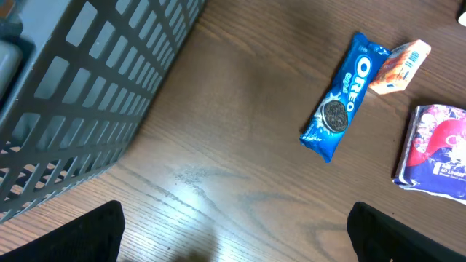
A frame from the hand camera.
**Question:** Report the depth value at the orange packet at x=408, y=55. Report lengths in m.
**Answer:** Approximately 0.322 metres.

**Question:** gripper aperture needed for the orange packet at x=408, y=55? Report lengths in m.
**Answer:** Probably around 0.046 metres.

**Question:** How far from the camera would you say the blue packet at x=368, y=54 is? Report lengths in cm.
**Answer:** The blue packet at x=368, y=54 sits about 35.2 centimetres away.

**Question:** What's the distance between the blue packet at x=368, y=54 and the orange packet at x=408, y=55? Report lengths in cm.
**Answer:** Somewhere around 5.1 centimetres.

